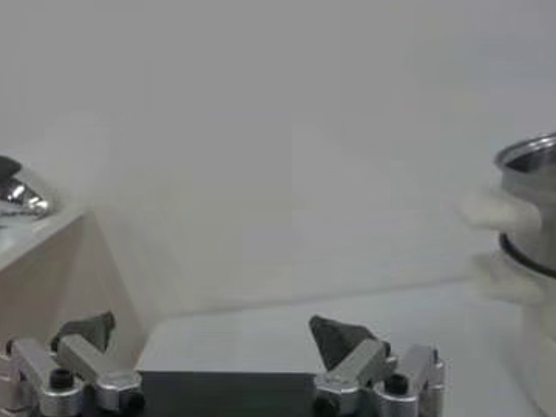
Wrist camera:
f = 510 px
Query: Of the surface at (507, 342) and the surface at (468, 181), which sits deeper in the scene?
Result: the surface at (468, 181)
Query: Report the point-to-point distance between the surface at (468, 181) and the surface at (507, 342).
Result: 0.233 metres
Query: Tell me the distance between the surface at (215, 267) and the surface at (334, 50).
Result: 0.357 metres
Query: Distance of the surface at (149, 142) from the lens?
Result: 0.735 metres
Query: Estimate how far from the lens the surface at (476, 161) is.
Result: 0.739 metres
